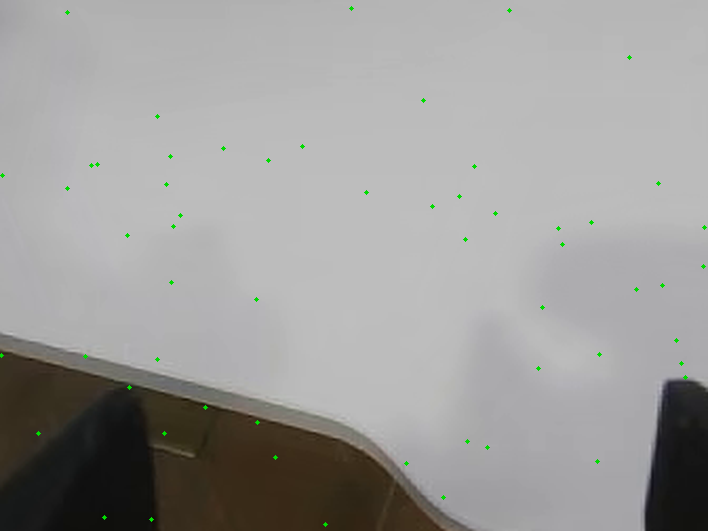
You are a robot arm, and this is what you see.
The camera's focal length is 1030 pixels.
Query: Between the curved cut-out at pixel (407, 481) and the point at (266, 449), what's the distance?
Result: 0.801 meters
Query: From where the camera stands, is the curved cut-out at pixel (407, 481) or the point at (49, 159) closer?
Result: the curved cut-out at pixel (407, 481)
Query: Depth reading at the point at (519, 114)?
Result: 0.448 meters
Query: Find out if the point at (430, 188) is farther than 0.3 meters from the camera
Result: yep
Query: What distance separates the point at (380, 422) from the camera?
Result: 0.374 meters
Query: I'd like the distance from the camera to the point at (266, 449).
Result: 1.146 meters
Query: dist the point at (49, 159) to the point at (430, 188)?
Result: 0.166 meters
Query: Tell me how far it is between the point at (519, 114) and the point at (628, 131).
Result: 0.048 meters
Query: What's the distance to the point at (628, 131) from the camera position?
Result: 0.437 meters
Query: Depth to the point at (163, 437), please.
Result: 1.156 meters
